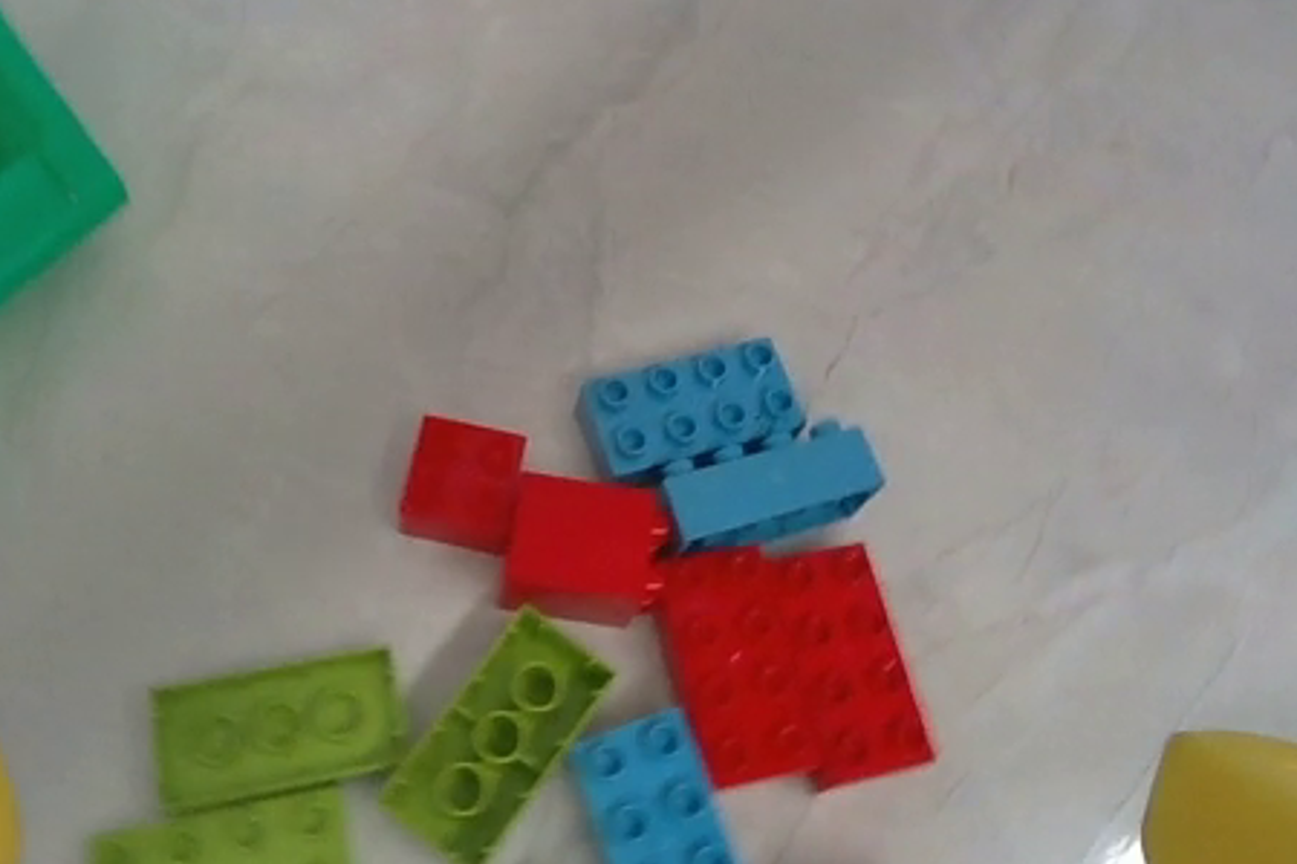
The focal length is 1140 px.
- Is the lime green brick at column 460, row 787 over 12 mm wide?
1) No
2) Yes
- 2
- Which way, left or right, should the blue lego at column 712, row 405 be dragged across the image to reach the lime green brick at column 460, row 787?
1) right
2) left
- 2
- Picture-wise, does getting the blue lego at column 712, row 405 to the lime green brick at column 460, row 787 require moving it down or up?
1) up
2) down
- 2
